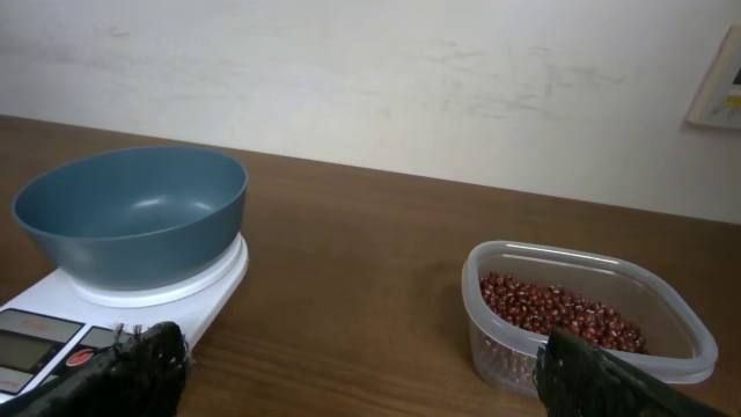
1. Suppose the image is mirrored so that its left and right trade places. Is the teal bowl at 127,209 then on the left or right side?
right
2. If I poke the teal bowl at 127,209 on its left side, will it slide toward the centre of the photo?
yes
3. To centre the white scale at 45,324, which direction would be counterproductive to pan, right or left?
right
